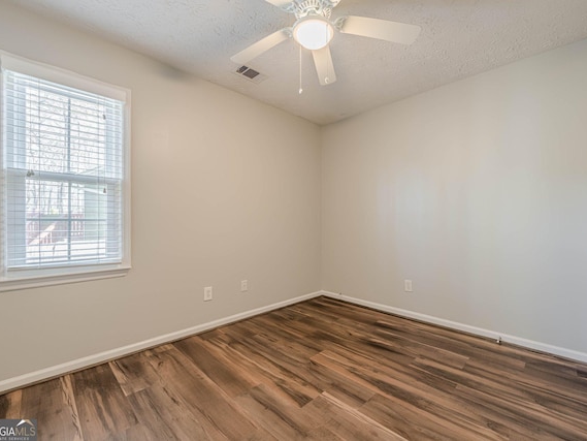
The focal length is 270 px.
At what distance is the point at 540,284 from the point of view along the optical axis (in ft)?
7.20

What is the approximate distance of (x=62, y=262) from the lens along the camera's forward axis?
1.96 metres

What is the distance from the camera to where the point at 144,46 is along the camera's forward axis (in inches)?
86.7

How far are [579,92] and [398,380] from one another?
2615 millimetres

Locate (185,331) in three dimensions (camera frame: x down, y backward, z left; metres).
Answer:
(1.05, -2.56, 1.03)

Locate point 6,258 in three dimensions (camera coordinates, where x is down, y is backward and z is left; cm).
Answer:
(24, -177, 184)

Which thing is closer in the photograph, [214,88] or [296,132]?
[214,88]

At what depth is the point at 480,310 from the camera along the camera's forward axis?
251 centimetres

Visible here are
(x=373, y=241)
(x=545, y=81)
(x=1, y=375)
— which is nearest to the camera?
(x=1, y=375)

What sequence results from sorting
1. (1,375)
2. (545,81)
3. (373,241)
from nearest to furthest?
(1,375)
(545,81)
(373,241)

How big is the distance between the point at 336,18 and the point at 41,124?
2153mm

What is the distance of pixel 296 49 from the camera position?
217 centimetres

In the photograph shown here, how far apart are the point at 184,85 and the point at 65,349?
7.78 ft

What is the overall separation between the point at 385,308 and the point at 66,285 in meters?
3.08

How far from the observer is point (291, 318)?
119 inches

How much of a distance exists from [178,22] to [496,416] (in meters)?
3.22

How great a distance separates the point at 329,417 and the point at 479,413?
864 mm

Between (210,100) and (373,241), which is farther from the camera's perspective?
(373,241)

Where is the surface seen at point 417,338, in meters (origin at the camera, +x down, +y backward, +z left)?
(1.11, -2.47, -1.17)

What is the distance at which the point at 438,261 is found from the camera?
2790 mm

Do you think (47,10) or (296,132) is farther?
(296,132)

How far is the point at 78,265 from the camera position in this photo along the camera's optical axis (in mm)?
2024

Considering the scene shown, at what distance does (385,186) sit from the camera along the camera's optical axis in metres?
3.23
